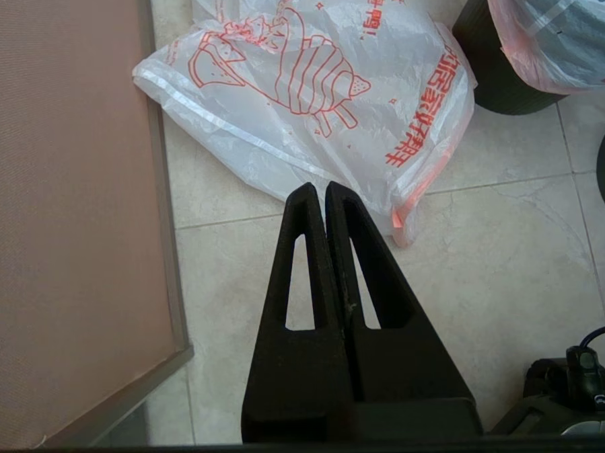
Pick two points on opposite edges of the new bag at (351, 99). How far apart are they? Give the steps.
True span ≈ 39.9 cm
Opposite edges: (190, 27), (456, 147)
Span in pixels = √((456 - 190)² + (147 - 27)²) = 292 px
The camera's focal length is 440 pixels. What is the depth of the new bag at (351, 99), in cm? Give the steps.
Distance = focal length × true span / span in pixels = 440 × 39.9 / 292 = 60.1 cm
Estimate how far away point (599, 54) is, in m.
0.42
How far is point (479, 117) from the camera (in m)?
0.69
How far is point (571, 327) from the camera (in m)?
0.64
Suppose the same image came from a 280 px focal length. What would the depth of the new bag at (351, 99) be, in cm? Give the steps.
Distance = focal length × true span / span in pixels = 280 × 39.9 / 292 = 38.3 cm
